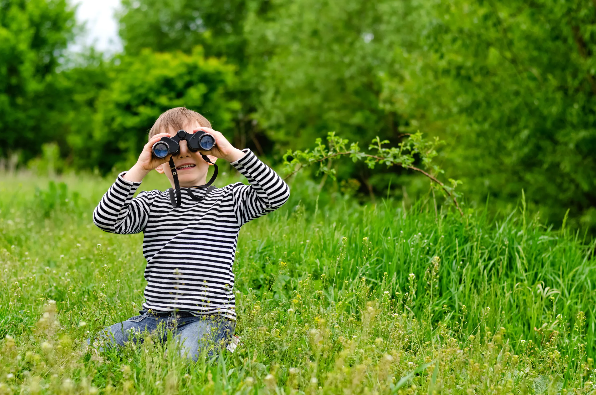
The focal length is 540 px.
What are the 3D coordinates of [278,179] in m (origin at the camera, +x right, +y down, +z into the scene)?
(-0.10, -0.10, 2.76)

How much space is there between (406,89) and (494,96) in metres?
3.61

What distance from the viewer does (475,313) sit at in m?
3.40

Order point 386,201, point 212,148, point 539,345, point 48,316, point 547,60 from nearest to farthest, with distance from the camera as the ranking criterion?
point 48,316, point 212,148, point 539,345, point 386,201, point 547,60

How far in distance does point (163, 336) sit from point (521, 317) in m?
2.28

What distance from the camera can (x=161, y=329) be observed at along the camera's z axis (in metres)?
2.32

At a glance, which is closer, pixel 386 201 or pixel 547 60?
pixel 386 201

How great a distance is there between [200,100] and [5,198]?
362 inches

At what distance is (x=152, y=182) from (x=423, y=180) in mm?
7807

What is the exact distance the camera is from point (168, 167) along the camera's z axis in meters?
2.88

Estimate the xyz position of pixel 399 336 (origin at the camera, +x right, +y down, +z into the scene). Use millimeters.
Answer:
(490, 670, 2574)

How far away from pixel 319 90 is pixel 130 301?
15.6 meters

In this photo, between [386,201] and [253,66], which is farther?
[253,66]

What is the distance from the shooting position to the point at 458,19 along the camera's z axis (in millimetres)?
10031

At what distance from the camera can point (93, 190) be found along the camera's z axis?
8648 mm

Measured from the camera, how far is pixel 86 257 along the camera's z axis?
4309 mm

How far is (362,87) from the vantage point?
18031mm

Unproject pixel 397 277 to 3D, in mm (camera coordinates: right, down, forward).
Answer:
(665, 534, 3588)

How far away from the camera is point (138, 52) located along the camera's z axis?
25.5 meters

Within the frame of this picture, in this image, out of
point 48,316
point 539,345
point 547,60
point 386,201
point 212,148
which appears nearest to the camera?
point 48,316

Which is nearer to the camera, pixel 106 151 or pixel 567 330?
pixel 567 330

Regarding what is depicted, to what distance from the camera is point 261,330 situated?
233 cm

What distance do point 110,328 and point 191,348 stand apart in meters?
0.50
